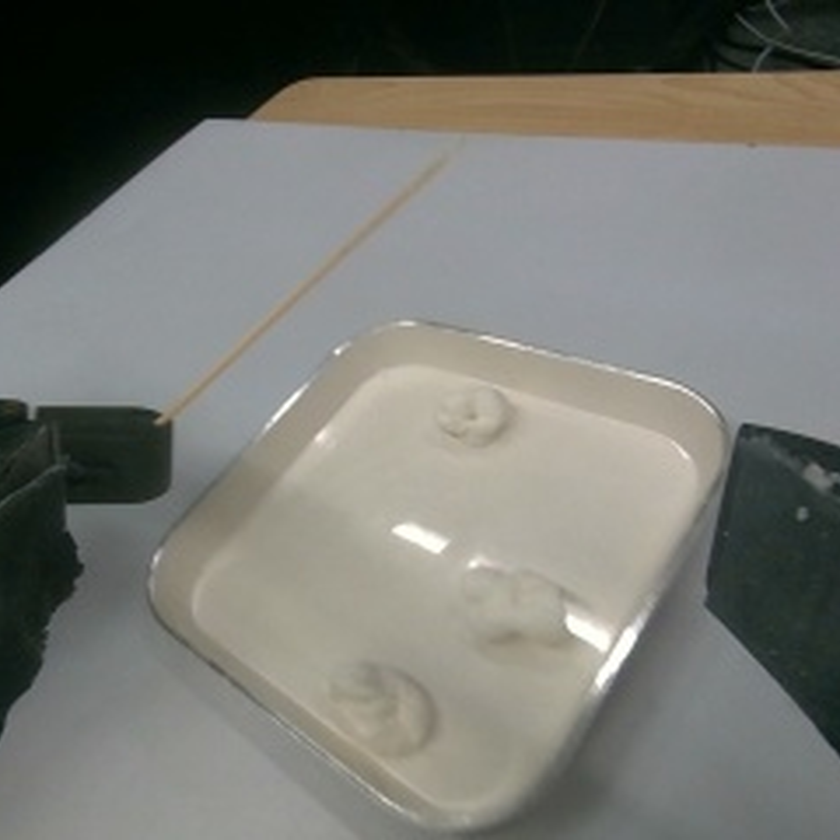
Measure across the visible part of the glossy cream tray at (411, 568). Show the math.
True span ≈ 15.1 cm
Edge pixels: (298, 731), (596, 364)
Span in pixels = √((596 - 298)² + (731 - 364)²) = 473 px
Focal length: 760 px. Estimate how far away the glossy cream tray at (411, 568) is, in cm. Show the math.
Distance = focal length · true span / span in pixels = 760 · 15.1 / 473 = 24.3 cm
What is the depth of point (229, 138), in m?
0.55
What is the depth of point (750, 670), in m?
0.19
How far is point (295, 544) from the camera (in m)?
0.27
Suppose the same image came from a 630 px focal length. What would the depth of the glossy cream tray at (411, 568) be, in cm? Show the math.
Distance = focal length · true span / span in pixels = 630 · 15.1 / 473 = 20.1 cm
